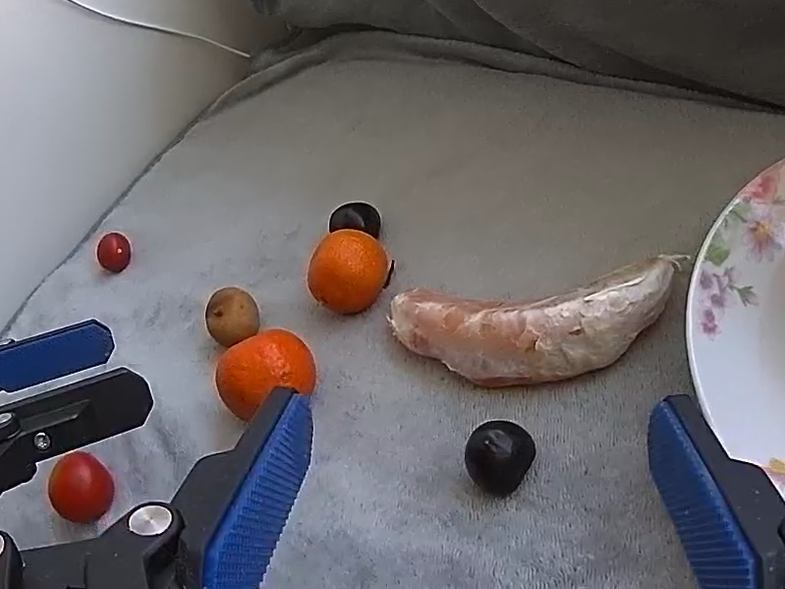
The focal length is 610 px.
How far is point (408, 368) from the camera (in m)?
0.23
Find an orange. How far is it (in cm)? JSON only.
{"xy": [265, 363], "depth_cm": 21.6}
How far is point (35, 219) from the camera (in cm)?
36.5
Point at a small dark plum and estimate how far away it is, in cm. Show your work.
Location: (500, 451)
Edge pixels: (468, 437), (527, 472)
Size in pixels = √((527 − 468)² + (472 − 437)²) = 69 px
Physical size ≈ 2.2 cm
Distance from the camera = focal length × physical size / size in pixels = 610 × 2.2 / 69 = 19.4 cm
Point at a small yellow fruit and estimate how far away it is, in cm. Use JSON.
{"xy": [233, 310], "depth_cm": 25.8}
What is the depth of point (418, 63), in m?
0.40
